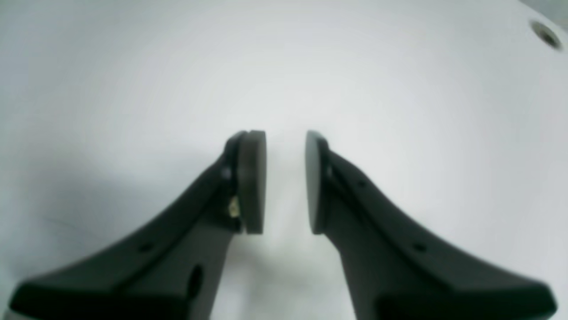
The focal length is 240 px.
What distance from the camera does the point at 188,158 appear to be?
7.03 inches
